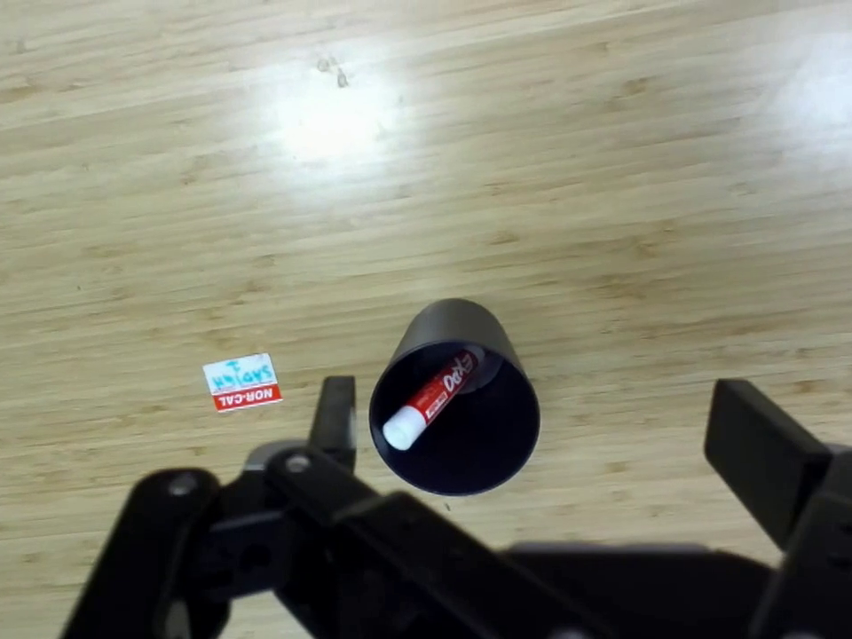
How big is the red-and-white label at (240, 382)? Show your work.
Real size ~ 5.0 cm
Edge pixels: (209, 389), (275, 376)
Apparent size = sqrt((275 - 209)**2 + (389 - 376)**2) = 67 px
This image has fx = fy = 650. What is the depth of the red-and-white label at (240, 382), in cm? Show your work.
Depth = focal length * real size / apparent size = 650 * 5.0 / 67 = 48.5 cm
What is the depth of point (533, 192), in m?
0.414
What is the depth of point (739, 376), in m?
0.442
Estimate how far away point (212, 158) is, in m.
0.421
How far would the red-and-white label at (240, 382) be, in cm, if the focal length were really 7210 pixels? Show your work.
Depth = focal length * real size / apparent size = 7210 * 5.0 / 67 = 538.1 cm
